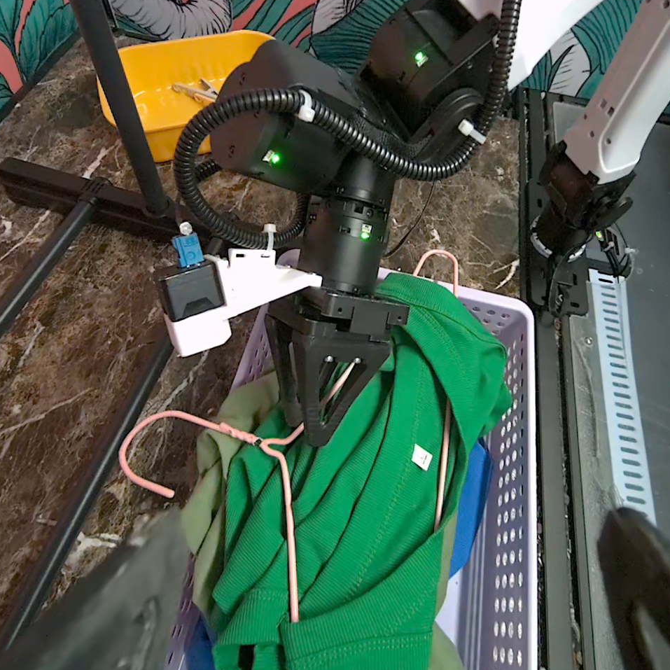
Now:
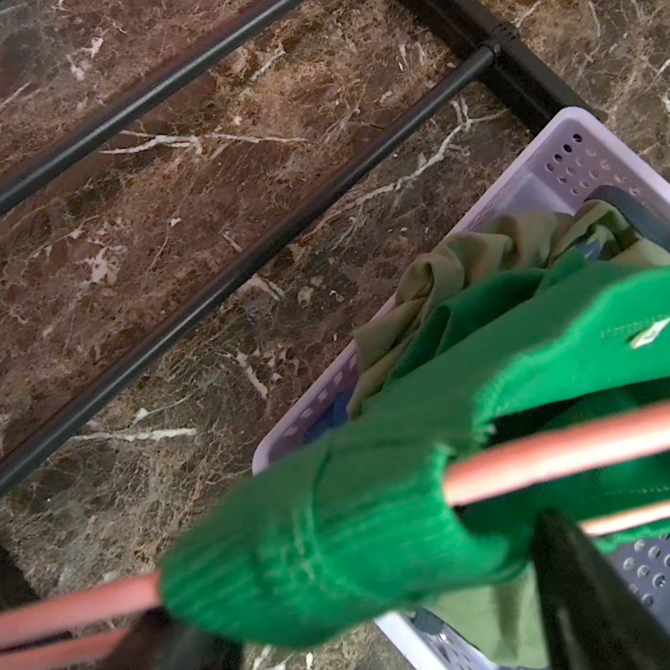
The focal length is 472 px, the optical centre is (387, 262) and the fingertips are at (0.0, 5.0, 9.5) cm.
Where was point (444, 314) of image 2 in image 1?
[241, 465]
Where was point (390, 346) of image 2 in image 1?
[211, 516]
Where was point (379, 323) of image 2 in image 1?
[195, 501]
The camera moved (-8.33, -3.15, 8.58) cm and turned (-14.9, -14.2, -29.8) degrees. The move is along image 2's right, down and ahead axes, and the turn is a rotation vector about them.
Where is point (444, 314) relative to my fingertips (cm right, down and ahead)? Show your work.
Match in image 1: (241, 465)
Lens distortion: small
Corrected for the turn = (241, 465) rotated by (14.9, 14.2, 29.8) degrees = (320, 270)
Shift in x = 320 - 444 = -124 px
Pixels from centre = 320 - 387 = -67 px
Depth = (focal length * move right - pixels from centre * move ahead) / shift = (472 * (-8.33) - (-67) * 8.58) / (-124) = (-3931.76 - (-574.86)) / (-124) = -3356.9 / (-124) = 27.1 cm
Right of the camera: about 3.3 cm
Down from the camera: about 2.8 cm
Offset = (right, down, depth) - fingertips = (3.3, 2.8, 27.1) - (0.0, 5.0, 9.5) = (3.3, -2.2, 17.6) cm
Between the fingers? no
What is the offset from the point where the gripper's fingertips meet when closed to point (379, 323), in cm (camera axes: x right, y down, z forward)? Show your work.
Match in image 1: (195, 501)
Lens distortion: small
Corrected for the turn = (195, 501) rotated by (14.9, 14.2, 29.8) degrees = (275, 275)
Shift in x = 275 - 379 = -104 px
Pixels from centre = 275 - 387 = -112 px
Depth = (focal length * move right - pixels from centre * move ahead) / shift = (472 * (-8.33) - (-112) * 8.58) / (-104) = (-3931.76 - (-960.96)) / (-104) = -2970.8 / (-104) = 28.6 cm
Right of the camera: about -0.5 cm
Down from the camera: about 3.4 cm
Offset = (right, down, depth) - fingertips = (-0.5, 3.4, 28.6) - (0.0, 5.0, 9.5) = (-0.5, -1.6, 19.1) cm
Between the fingers? no
